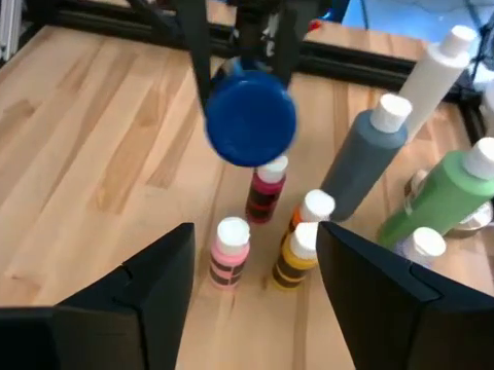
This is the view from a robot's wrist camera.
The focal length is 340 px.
Q: With a barrier placed midway between the yellow bottle at (x=296, y=261) and the white cap at (x=488, y=158), which side of it in the image, left or right, would the arm reach to grab the yellow bottle at (x=296, y=261)?
A) left
B) right
A: A
Q: After rotating the image 180 degrees, would the yellow bottle at (x=296, y=261) be shown higher than the white cap at (x=488, y=158)?
A) yes
B) no
A: A
Q: Would the white cap at (x=488, y=158) have to move rightward in the picture to reach its centre?
A) no
B) yes
A: A
